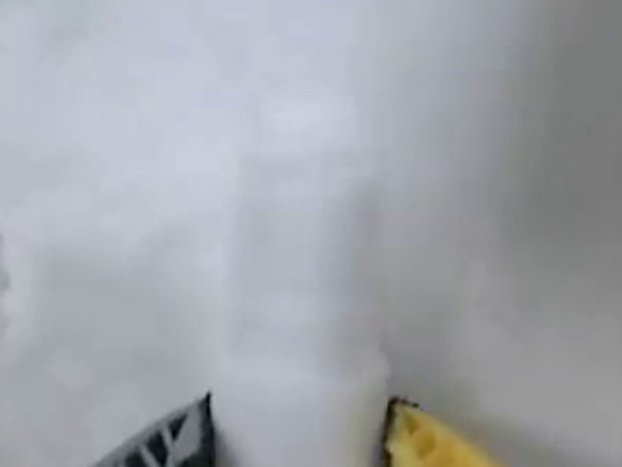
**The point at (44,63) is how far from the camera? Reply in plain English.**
Seen from the camera, the point at (44,63) lies at a depth of 13.4cm.

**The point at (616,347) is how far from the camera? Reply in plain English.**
Seen from the camera, the point at (616,347) lies at a depth of 12.6cm.

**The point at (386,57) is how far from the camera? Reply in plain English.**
Seen from the camera, the point at (386,57) lies at a depth of 12.4cm.

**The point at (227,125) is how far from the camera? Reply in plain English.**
Seen from the camera, the point at (227,125) lies at a depth of 13.1cm.

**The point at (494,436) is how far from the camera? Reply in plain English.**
Seen from the camera, the point at (494,436) lies at a depth of 13.5cm.

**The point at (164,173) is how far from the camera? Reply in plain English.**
Seen from the camera, the point at (164,173) lies at a depth of 13.5cm.

